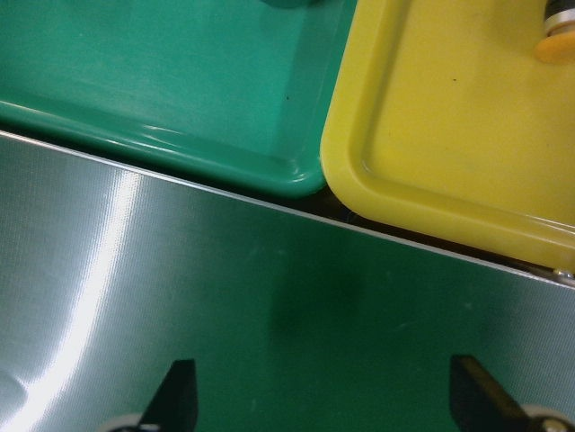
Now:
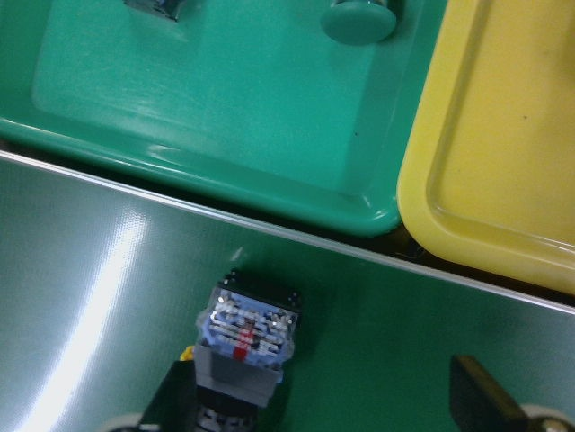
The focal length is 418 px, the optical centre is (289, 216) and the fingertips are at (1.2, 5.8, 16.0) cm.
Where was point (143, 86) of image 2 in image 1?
[77, 51]
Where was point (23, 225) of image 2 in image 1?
out of view
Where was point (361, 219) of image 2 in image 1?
[287, 180]
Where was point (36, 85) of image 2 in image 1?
out of view
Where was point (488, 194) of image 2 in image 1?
[418, 158]
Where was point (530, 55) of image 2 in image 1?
[459, 17]
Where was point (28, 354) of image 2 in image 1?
out of view
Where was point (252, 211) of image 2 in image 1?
[191, 175]
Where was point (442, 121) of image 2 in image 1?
[364, 79]
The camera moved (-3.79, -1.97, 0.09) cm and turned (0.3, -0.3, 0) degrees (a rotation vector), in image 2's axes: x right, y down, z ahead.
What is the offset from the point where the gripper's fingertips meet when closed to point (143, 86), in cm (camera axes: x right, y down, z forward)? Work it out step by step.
Same point in image 1: (77, 51)
Lens distortion: small
With the camera's turn undone = (77, 51) rotated by (-0.3, 0.3, 0) degrees = (80, 54)
Disparity in x = 80 - 143 = -63 px
Pixels from centre = 80 - 289 = -209 px
Depth = (focal length * move right - pixels from centre * move ahead) / disparity = (418 * (-3.79) - (-209) * 0.09) / (-63) = (-1584.22 - (-18.81)) / (-63) = -1565.41 / (-63) = 24.8 cm
Right of the camera = (x - centre x) * depth / focal length = (143 - 289) * 24.8 / 418 = -8.7 cm
Down from the camera = (y - centre y) * depth / focal length = (86 - 216) * 24.8 / 418 = -7.7 cm
From the fingertips = (right, down, depth) - fingertips = (-8.7, -7.7, 24.8) - (1.2, 5.8, 16.0) = (-9.9, -13.5, 8.8) cm
Would closing now pinch that exact spot? no
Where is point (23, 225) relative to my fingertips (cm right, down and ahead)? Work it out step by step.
Same point in image 1: out of view, so can't triangulate
Estimated depth: about 18.4 cm
Right of the camera = (x - centre x) * depth / focal length = (23 - 289) * 18.4 / 418 = -11.7 cm
Down from the camera = (y - centre y) * depth / focal length = (225 - 216) * 18.4 / 418 = 0.4 cm
From the fingertips = (right, down, depth) - fingertips = (-11.7, 0.4, 18.4) - (1.2, 5.8, 16.0) = (-12.9, -5.4, 2.4) cm
Would closing now pinch that exact spot? no
